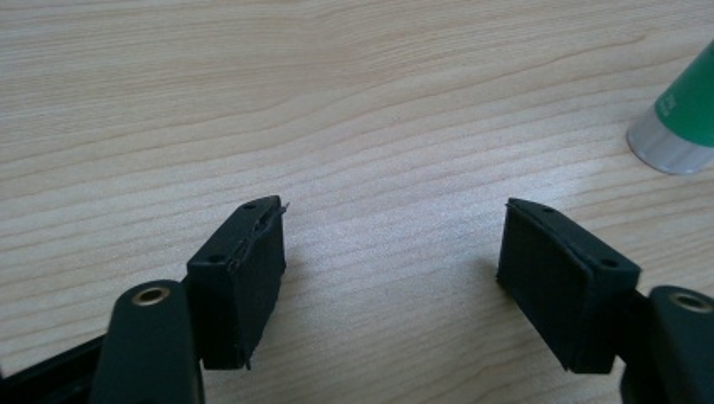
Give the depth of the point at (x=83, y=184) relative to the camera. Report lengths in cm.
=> 12.1 cm
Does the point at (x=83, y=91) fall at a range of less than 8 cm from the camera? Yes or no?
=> no
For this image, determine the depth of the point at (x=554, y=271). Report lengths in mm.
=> 71 mm
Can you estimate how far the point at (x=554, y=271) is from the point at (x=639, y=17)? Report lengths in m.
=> 0.166 m
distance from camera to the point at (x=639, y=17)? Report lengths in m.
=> 0.167 m
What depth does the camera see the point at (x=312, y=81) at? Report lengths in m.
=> 0.145 m
